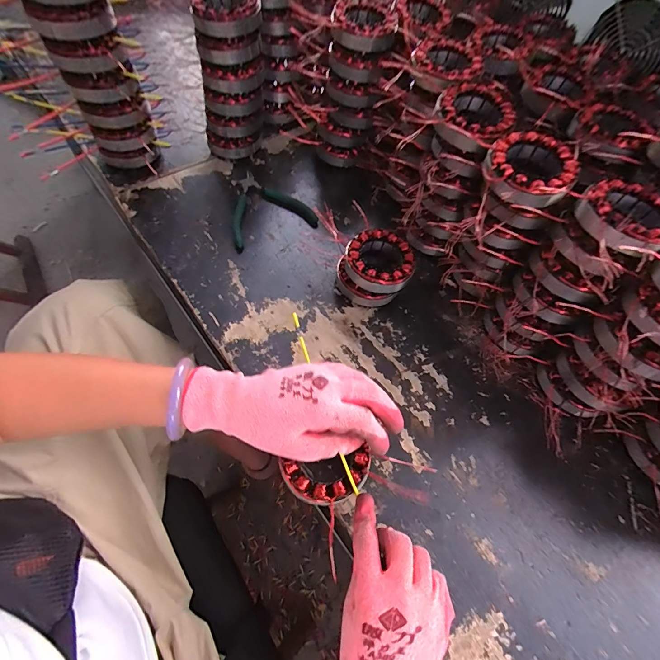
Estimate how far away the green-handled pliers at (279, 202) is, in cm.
53.5
